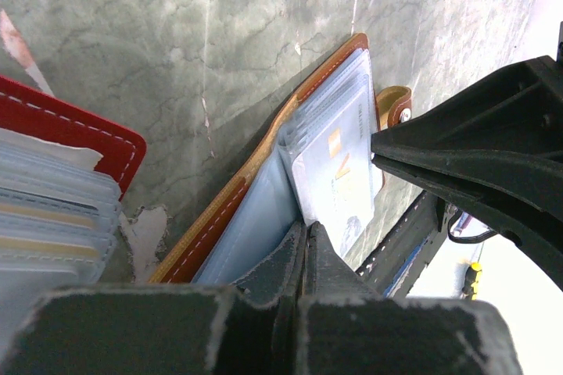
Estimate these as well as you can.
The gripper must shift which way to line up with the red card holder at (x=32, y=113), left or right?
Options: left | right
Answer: left
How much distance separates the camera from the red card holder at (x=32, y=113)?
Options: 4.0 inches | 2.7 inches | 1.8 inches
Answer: 2.7 inches
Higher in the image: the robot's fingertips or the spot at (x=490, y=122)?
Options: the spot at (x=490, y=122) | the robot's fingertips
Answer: the spot at (x=490, y=122)
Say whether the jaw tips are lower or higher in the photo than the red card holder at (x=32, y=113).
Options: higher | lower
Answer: lower
